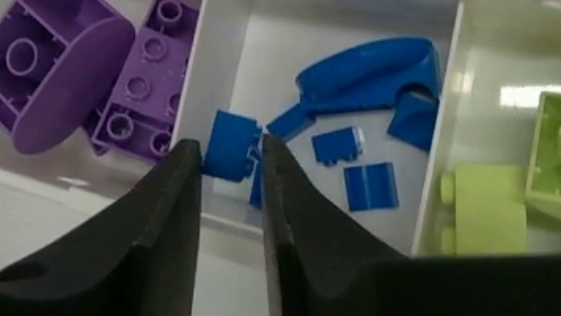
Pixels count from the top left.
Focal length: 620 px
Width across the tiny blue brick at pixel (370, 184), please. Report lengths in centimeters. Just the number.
1.7

